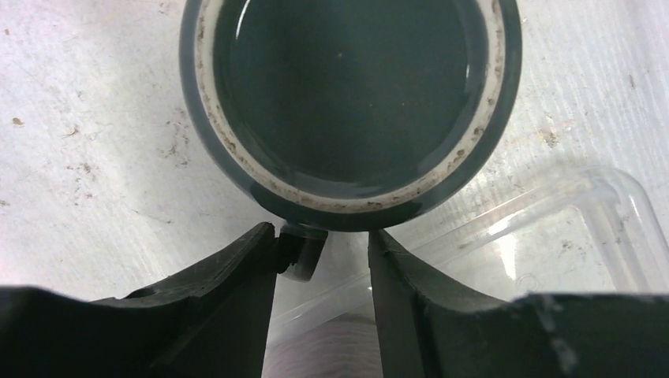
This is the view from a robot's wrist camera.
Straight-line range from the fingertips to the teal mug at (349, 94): 80 mm.
